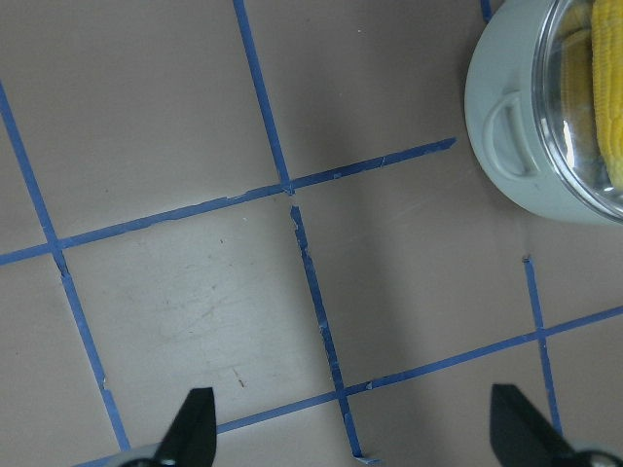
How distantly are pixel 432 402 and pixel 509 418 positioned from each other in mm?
417

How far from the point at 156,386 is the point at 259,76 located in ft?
1.109

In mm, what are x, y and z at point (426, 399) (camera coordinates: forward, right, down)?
(515, 128, 187)

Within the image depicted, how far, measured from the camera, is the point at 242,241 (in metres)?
0.465

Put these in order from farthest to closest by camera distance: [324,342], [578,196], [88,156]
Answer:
[324,342] → [88,156] → [578,196]

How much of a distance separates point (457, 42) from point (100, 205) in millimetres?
393

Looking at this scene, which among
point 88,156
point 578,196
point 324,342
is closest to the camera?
point 578,196

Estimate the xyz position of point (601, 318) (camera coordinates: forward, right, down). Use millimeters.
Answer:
(524, 334, 97)

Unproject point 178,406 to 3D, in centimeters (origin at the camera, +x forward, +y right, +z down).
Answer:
(48.4, -14.5, 18.3)

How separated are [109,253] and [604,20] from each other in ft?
1.665

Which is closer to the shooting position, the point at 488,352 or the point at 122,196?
the point at 122,196

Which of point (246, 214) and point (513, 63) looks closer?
point (513, 63)

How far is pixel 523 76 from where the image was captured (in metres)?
0.348

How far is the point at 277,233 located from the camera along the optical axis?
18.41 inches

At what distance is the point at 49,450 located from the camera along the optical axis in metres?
0.475

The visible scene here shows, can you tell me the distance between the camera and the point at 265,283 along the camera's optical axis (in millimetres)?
474

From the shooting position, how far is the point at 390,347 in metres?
0.501

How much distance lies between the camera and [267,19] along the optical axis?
43.6 centimetres

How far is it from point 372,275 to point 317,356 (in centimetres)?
10.7

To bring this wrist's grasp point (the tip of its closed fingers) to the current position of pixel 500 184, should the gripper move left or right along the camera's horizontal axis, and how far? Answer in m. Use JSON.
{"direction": "right", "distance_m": 0.168}

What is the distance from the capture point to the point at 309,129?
45.6 cm

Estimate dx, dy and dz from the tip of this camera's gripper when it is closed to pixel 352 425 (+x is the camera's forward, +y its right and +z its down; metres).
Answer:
(0.349, 0.031, 0.157)

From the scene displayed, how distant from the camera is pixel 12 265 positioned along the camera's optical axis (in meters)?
0.444

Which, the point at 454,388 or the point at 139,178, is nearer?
the point at 139,178

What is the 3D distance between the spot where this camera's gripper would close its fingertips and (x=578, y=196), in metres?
0.296

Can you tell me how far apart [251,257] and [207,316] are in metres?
0.078

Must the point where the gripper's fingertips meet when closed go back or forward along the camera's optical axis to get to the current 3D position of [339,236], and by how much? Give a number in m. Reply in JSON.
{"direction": "forward", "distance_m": 0.315}
